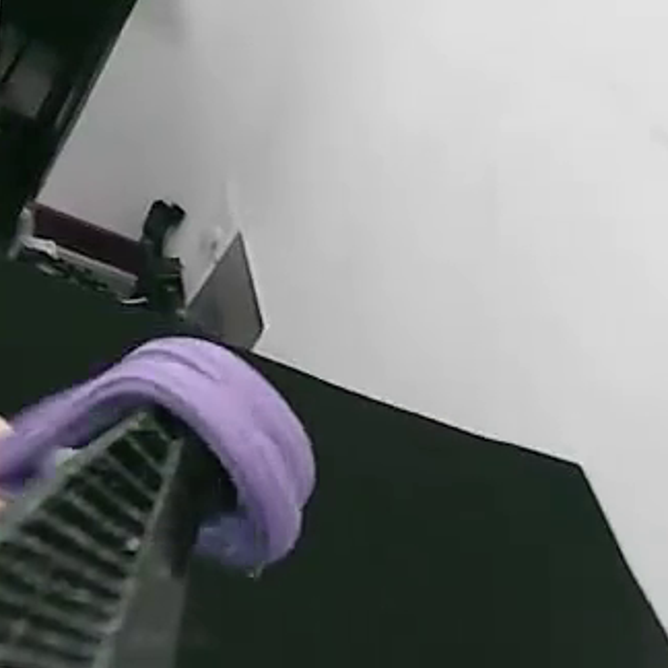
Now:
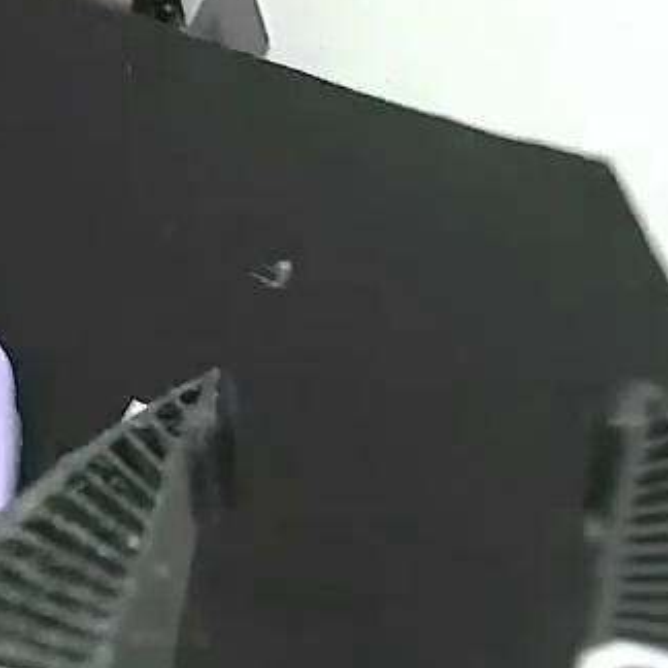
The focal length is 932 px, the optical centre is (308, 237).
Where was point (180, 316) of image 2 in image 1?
hidden
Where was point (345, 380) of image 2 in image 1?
out of view
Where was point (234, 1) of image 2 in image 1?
[233, 286]
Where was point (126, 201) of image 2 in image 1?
hidden
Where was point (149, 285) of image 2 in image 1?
hidden
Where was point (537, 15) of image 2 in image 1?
[513, 320]
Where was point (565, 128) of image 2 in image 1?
[542, 429]
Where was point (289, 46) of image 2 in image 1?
[283, 332]
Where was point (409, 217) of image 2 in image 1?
[389, 512]
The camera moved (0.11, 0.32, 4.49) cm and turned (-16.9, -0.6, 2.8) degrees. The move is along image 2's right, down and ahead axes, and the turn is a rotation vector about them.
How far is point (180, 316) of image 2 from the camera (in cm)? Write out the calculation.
In image 1: hidden, so can't triangulate
Estimated depth ≈ 36.5 cm
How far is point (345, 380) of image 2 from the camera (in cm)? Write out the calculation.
In image 1: out of view, so can't triangulate
Estimated depth ≈ 38.0 cm
